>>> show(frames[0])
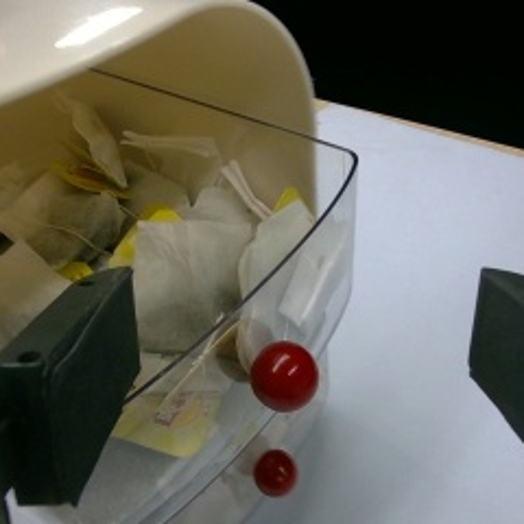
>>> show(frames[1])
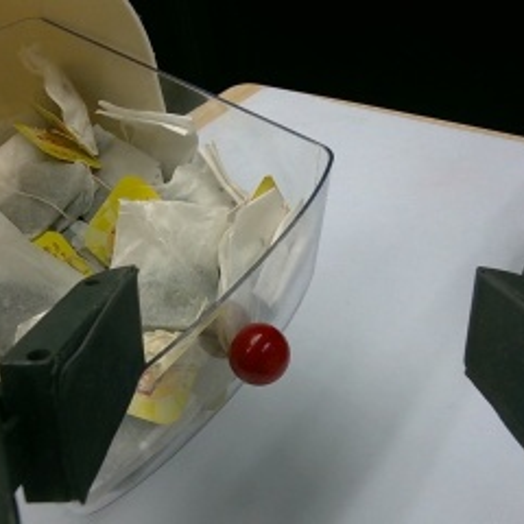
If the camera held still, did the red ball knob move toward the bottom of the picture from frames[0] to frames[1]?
no

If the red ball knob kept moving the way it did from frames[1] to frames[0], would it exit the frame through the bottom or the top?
the bottom

